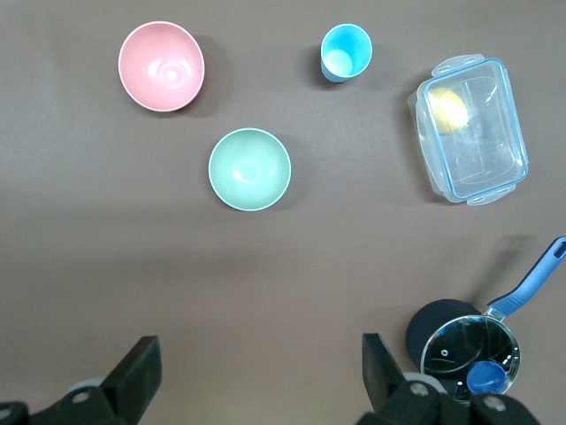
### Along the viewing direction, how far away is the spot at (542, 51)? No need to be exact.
~0.60 m.

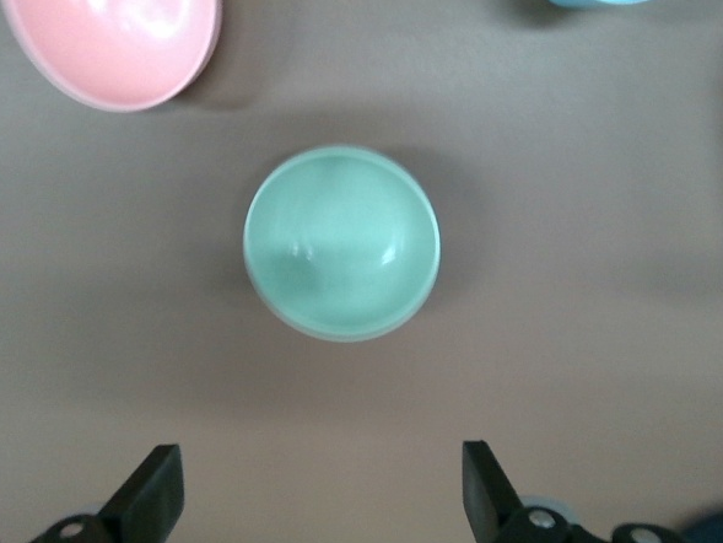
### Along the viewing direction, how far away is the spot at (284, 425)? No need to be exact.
~0.45 m.

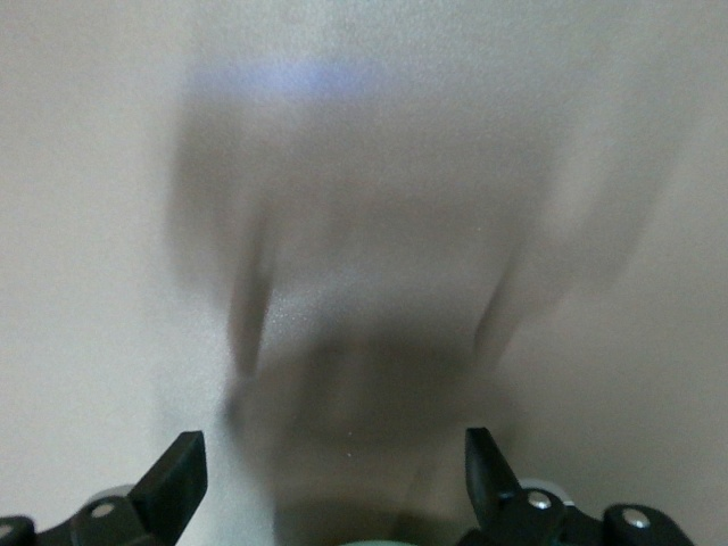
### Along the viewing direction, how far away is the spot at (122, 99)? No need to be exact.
~0.13 m.

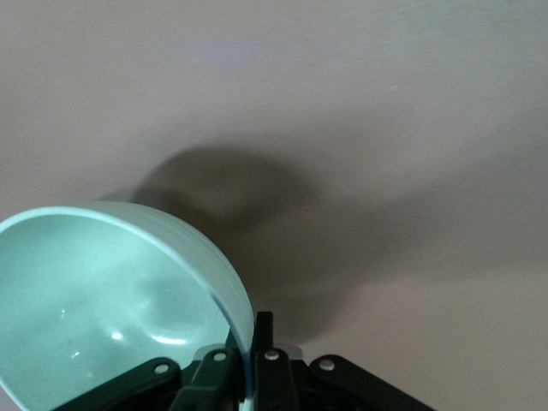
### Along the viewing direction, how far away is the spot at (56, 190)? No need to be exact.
~0.20 m.

